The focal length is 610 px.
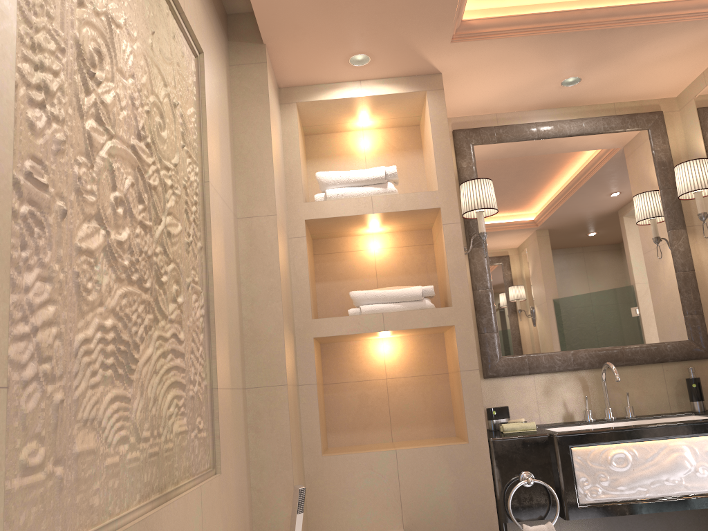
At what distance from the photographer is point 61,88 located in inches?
40.6

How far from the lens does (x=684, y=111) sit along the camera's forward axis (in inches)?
128

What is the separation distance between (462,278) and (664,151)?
145 cm

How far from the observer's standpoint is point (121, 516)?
1.08 metres

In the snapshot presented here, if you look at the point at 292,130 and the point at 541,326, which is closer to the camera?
the point at 292,130

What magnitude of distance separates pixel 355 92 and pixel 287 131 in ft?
1.19

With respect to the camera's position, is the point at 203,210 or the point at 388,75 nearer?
the point at 203,210

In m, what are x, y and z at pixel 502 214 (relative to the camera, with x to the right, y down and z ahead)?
(0.78, -0.26, 3.20)

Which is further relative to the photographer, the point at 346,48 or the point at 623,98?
the point at 623,98

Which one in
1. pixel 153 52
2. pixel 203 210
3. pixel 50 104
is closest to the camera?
pixel 50 104

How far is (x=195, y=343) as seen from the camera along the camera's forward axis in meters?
1.70

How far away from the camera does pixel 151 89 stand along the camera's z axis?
1.51m

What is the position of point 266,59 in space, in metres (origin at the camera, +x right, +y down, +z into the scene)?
(-0.35, -0.83, 2.47)

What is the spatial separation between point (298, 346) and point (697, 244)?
6.99 ft

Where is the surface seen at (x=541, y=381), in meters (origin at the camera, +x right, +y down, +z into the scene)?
(0.93, 0.57, 3.04)

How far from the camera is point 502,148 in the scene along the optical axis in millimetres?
3268

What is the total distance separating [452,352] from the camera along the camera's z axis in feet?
9.01

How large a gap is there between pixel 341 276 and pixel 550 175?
4.03 ft

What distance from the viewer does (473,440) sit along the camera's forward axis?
8.26 ft

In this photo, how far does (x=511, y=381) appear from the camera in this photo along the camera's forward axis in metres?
3.05

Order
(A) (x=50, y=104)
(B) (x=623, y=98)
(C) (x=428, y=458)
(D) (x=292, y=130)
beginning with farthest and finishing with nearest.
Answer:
(B) (x=623, y=98) → (D) (x=292, y=130) → (C) (x=428, y=458) → (A) (x=50, y=104)

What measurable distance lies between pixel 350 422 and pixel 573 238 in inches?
57.9

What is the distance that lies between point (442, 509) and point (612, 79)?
2206 millimetres
